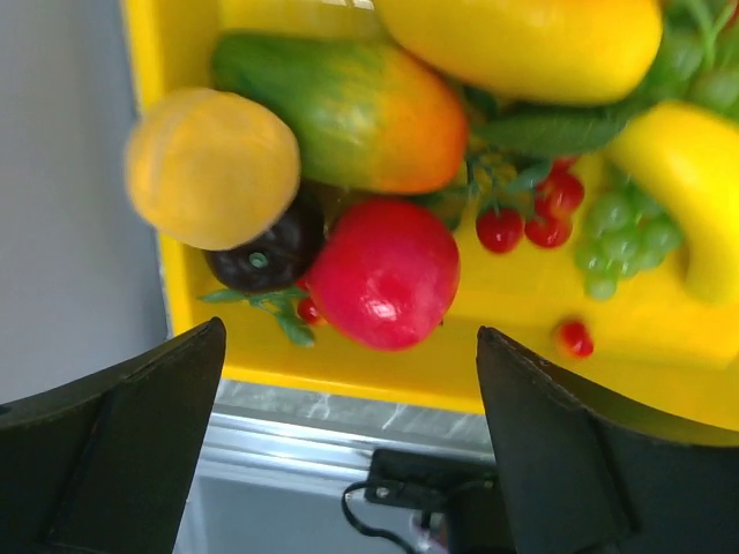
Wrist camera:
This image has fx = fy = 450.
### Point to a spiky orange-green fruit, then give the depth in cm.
I can't tell, because I don't see any spiky orange-green fruit.

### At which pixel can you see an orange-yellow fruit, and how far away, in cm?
(x=211, y=169), 16.2 cm

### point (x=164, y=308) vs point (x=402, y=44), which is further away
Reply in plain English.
Point (x=164, y=308) sits farther back.

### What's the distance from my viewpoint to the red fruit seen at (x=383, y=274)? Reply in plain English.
That's 20.6 cm.

